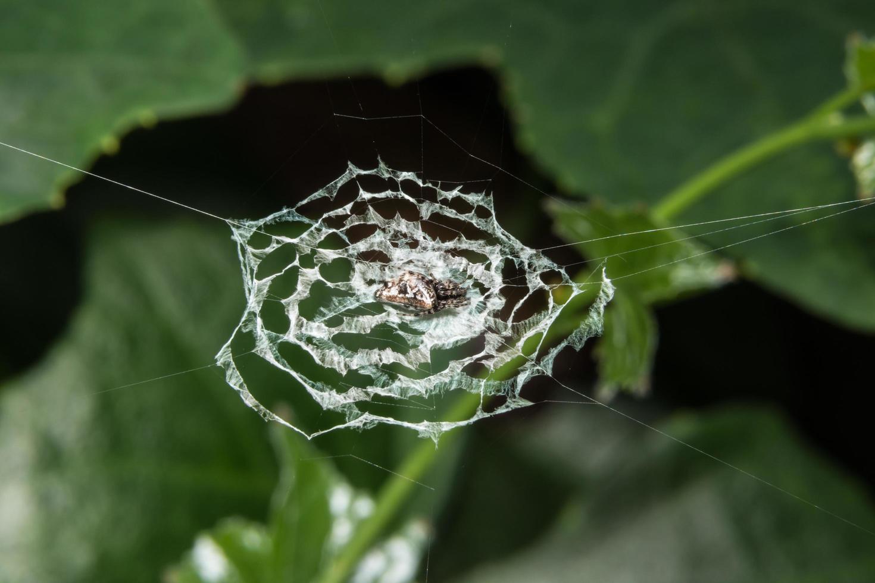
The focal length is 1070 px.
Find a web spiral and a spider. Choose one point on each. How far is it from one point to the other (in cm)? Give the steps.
Web spiral: at (381, 337), depth ≈ 8.5 cm
Spider: at (422, 292), depth ≈ 7.6 cm
Gap in the image plane ≈ 0.5 cm
Depth gap = 8.5 - 7.6 = 0.9 cm
Distance = sqrt(gap in the image plane^2 + depth gap^2) = sqrt(0.5^2 + 0.9^2) = 1.0 cm
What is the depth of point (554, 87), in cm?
8.8
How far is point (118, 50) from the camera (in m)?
0.079
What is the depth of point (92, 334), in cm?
8.4
